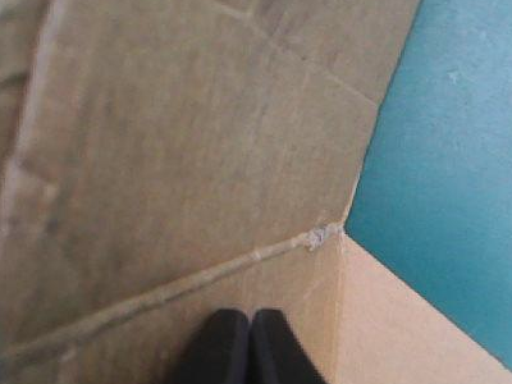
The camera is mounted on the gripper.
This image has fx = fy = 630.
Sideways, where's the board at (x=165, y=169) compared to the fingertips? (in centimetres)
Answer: 1.2 left
